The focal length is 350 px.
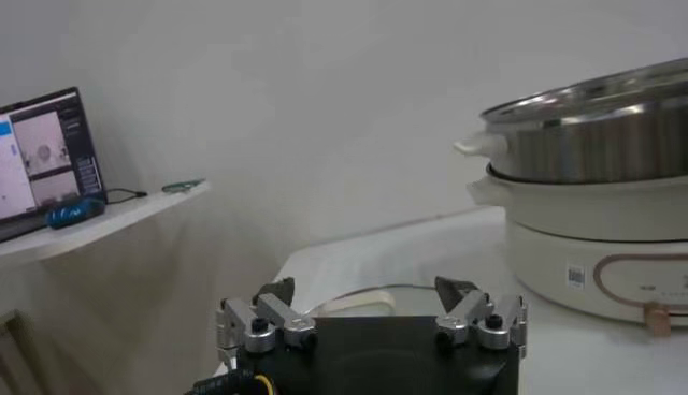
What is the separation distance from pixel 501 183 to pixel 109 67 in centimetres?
84.8

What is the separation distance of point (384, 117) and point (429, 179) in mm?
164

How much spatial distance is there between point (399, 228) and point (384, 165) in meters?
0.140

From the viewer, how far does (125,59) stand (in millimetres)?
771

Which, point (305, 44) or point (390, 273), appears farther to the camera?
point (305, 44)

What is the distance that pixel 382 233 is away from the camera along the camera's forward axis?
76.9 centimetres

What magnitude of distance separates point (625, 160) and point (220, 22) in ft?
2.440

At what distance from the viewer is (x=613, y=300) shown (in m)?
0.326

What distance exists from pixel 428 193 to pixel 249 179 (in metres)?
0.401

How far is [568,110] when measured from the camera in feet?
0.986

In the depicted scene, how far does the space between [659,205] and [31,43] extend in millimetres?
1142

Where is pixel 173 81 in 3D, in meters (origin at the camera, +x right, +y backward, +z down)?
(-0.382, -0.770, -0.263)

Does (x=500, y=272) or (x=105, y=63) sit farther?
(x=105, y=63)

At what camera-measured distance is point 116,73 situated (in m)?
0.781

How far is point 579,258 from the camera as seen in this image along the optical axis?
1.114ft

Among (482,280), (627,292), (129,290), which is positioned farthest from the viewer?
(129,290)

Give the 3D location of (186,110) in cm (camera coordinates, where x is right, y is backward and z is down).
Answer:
(-35.8, -78.2, -20.2)

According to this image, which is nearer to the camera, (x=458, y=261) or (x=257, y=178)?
(x=458, y=261)

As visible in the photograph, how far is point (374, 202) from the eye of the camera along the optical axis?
0.786 m

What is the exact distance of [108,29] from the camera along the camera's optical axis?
76.0 cm

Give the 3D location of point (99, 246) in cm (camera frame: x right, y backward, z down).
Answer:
(-62.9, -88.8, 11.5)

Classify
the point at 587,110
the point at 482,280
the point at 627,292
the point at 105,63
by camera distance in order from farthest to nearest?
the point at 105,63
the point at 482,280
the point at 627,292
the point at 587,110

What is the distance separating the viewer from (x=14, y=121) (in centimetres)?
75.6
